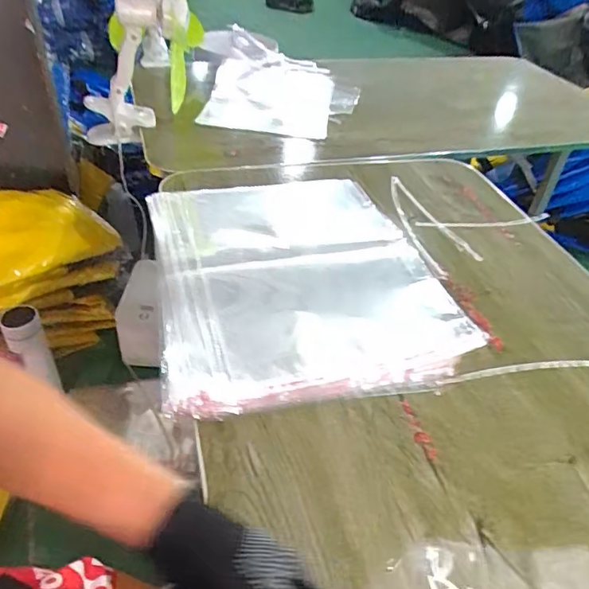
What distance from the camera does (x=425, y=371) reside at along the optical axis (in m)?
0.573

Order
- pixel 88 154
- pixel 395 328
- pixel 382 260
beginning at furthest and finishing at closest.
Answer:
pixel 88 154, pixel 382 260, pixel 395 328

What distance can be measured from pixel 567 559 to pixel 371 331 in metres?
0.284

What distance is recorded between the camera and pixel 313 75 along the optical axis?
1.232m

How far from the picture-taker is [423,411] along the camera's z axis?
53.6 cm

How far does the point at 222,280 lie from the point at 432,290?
10.69 inches

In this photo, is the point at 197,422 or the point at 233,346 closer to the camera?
the point at 197,422

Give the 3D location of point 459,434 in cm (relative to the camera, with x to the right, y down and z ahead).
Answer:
(16.8, 14.2, 51.6)

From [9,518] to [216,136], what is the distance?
2.498 feet

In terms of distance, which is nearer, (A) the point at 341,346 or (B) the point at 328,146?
(A) the point at 341,346

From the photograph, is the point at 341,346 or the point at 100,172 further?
the point at 100,172

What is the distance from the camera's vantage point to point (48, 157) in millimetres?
1040

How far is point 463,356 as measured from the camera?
59.0 cm

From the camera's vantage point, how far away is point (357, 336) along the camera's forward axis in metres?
0.590

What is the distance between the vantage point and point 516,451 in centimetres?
50.8

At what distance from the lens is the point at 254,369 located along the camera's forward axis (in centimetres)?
54.1

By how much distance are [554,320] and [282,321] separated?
1.200 feet

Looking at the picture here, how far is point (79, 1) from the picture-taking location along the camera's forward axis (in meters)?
1.838

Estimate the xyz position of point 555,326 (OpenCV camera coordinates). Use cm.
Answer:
(34.0, 4.2, 65.9)

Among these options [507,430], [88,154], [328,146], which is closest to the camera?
[507,430]

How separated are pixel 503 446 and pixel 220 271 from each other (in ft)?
1.268

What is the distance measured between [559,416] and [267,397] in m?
0.316

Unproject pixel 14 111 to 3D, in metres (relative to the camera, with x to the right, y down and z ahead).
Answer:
(-0.526, -0.343, 0.953)
